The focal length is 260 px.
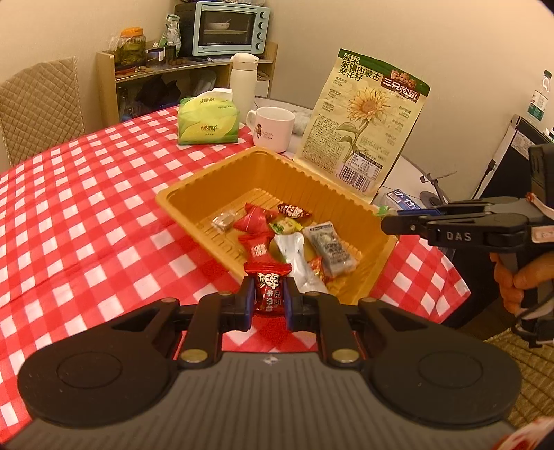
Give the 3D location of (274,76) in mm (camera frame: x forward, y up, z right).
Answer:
(1350, 833, 22)

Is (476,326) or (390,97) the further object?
(476,326)

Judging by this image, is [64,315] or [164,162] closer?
[64,315]

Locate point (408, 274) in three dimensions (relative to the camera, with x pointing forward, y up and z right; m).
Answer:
(0.360, -0.087, 0.217)

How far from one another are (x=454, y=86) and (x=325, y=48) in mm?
639

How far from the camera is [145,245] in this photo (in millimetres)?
328

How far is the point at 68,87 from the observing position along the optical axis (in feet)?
2.493

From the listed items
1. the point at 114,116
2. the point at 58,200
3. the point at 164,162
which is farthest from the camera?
the point at 114,116

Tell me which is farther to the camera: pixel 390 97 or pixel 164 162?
pixel 164 162

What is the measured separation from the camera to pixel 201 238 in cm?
27.2

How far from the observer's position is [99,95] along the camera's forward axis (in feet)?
3.341

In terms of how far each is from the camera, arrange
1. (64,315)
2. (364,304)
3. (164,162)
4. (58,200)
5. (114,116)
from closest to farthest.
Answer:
(364,304)
(64,315)
(58,200)
(164,162)
(114,116)

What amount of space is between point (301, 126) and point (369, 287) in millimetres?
498

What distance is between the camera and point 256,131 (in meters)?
0.528

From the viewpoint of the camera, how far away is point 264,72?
134.3 centimetres

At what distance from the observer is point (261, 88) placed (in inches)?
53.47

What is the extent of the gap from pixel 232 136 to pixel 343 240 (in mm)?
332

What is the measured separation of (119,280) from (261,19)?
1440mm

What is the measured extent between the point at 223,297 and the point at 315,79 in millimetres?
1333

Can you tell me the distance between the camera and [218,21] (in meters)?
1.013

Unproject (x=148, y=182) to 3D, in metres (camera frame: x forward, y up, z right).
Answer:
(0.427, 0.065, -0.221)

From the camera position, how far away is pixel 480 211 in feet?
0.618

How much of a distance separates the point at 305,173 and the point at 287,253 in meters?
0.139
